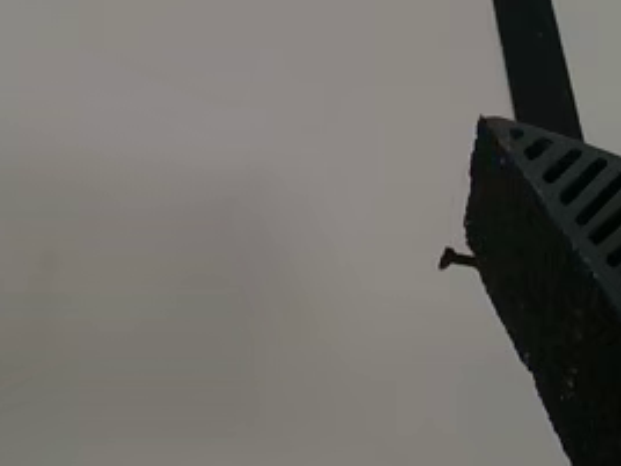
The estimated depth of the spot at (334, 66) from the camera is 36.0 centimetres.
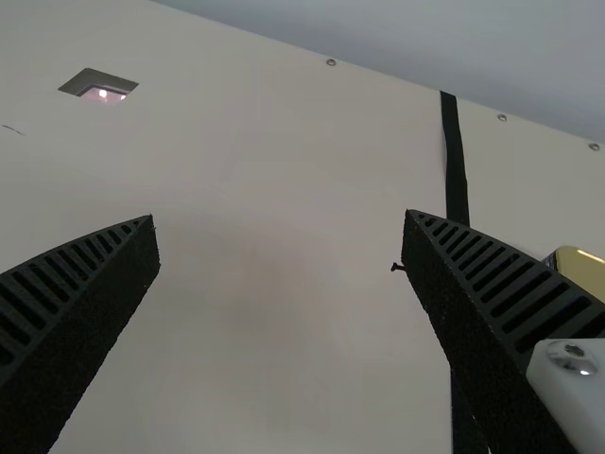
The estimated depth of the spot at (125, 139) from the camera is 35.3 centimetres.
